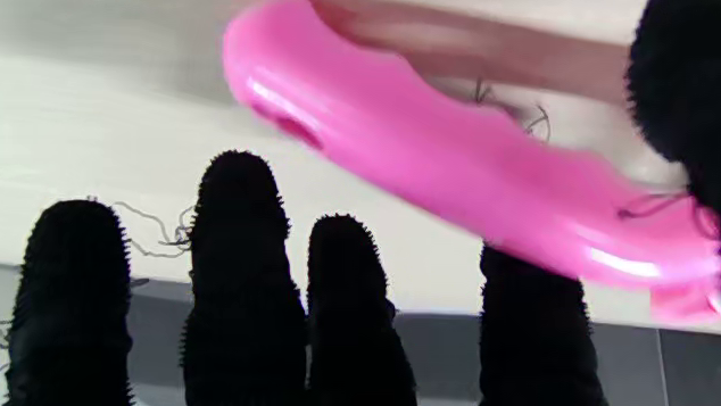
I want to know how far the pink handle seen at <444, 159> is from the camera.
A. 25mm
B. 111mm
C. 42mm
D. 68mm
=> B
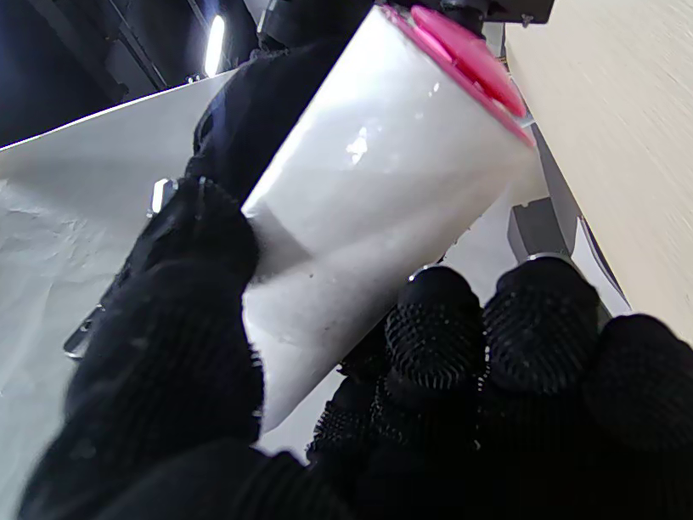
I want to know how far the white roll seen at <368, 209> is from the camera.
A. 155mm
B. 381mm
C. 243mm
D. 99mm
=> D
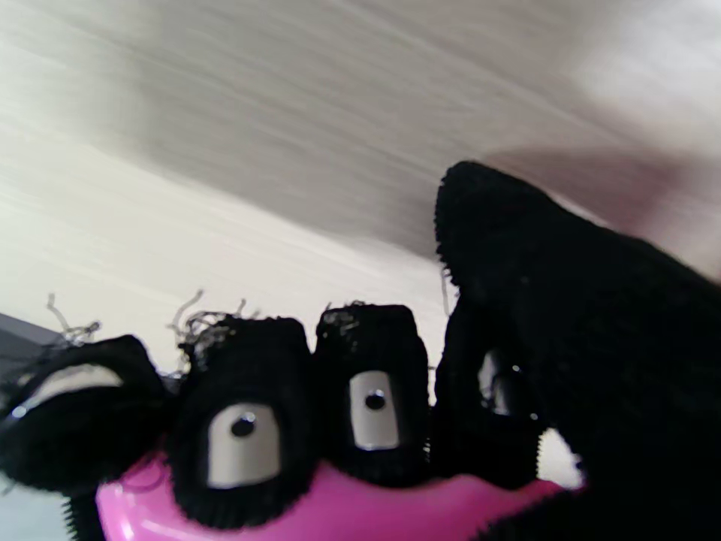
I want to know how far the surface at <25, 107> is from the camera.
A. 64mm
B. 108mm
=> B
